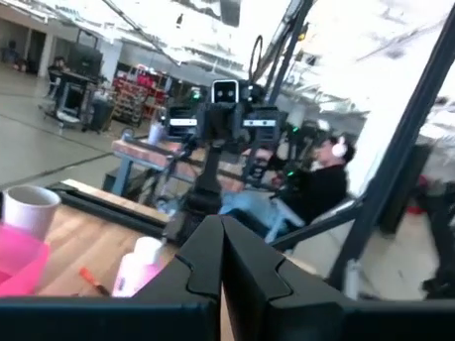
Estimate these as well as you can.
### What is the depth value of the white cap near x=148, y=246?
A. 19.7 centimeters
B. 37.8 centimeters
B

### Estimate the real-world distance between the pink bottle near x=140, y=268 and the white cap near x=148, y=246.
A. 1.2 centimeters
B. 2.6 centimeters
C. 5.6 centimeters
B

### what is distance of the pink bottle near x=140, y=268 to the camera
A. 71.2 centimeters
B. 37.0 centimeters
B

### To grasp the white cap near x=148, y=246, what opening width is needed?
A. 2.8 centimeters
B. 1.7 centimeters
A

